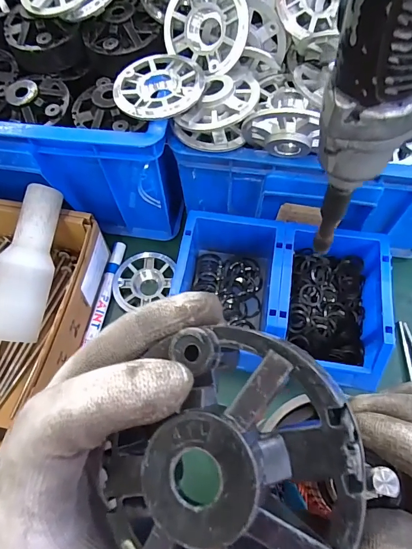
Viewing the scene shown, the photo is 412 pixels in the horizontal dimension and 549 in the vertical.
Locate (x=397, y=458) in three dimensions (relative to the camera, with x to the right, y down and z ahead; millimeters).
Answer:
(71, 68, 137)

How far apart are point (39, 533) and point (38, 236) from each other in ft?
0.98

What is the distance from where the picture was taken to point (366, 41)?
0.14 meters

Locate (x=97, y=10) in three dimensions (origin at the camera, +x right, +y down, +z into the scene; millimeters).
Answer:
(-103, -253, 353)

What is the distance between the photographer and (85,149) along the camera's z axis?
0.34m

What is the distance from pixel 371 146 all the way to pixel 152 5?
0.31 metres

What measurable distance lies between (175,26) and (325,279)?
29.5cm

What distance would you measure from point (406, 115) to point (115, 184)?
323mm

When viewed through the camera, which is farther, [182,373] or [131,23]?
[131,23]

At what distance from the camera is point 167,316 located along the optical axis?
12.2 centimetres

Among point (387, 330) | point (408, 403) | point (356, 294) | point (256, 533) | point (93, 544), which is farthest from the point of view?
point (356, 294)

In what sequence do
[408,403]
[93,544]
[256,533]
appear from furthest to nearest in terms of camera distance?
[408,403]
[93,544]
[256,533]

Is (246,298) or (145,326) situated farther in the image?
(246,298)

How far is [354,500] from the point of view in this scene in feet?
0.30

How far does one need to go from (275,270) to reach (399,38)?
0.26m

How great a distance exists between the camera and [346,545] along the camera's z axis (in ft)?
0.30

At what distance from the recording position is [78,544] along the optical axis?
11.3 centimetres

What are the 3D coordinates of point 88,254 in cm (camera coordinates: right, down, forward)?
(-12.0, -2.0, 37.8)

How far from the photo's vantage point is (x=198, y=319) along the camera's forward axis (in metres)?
0.12

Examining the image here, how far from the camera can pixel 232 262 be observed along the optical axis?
452 mm

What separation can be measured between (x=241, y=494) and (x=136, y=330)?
5.7 cm

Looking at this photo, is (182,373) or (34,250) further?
(34,250)

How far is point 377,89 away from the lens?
0.474 feet
